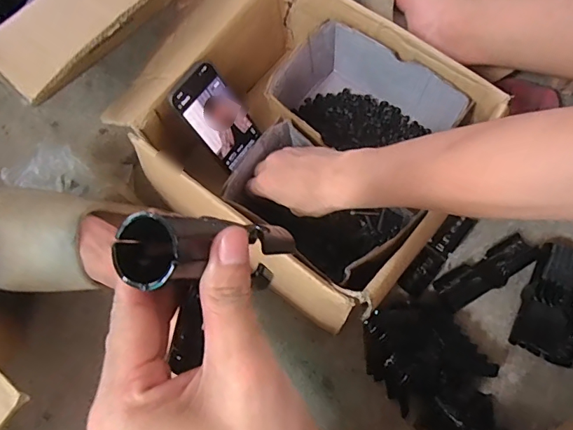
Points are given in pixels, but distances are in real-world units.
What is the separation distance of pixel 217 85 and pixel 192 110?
1.81 inches

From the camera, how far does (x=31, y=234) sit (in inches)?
17.65

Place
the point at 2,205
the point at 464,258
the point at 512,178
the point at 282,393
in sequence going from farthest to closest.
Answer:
the point at 464,258
the point at 2,205
the point at 512,178
the point at 282,393

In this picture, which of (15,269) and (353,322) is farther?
(353,322)

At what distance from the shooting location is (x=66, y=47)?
505 millimetres

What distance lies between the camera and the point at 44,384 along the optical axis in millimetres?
526

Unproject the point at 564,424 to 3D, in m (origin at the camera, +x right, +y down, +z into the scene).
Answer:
(0.309, 0.233, 0.499)

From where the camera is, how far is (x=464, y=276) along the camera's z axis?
0.546 metres

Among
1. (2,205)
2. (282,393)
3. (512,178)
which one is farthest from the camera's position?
(2,205)

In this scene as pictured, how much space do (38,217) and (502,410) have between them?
539 millimetres

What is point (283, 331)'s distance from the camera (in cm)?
54.6

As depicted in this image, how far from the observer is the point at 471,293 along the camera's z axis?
0.531 m

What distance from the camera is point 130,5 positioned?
0.517 metres

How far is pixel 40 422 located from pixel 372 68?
0.592 meters

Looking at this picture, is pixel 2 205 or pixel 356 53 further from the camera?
pixel 356 53

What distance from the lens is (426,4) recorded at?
0.576m

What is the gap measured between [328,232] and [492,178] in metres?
0.244

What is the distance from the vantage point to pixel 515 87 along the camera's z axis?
0.615 m

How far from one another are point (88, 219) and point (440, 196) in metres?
0.350

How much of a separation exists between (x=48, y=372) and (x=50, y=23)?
0.408 metres

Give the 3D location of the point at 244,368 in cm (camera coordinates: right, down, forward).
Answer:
(-1.6, 5.9, 17.3)

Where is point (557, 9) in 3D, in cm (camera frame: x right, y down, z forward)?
(29.4, -22.3, 48.7)

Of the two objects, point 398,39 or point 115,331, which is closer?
point 115,331
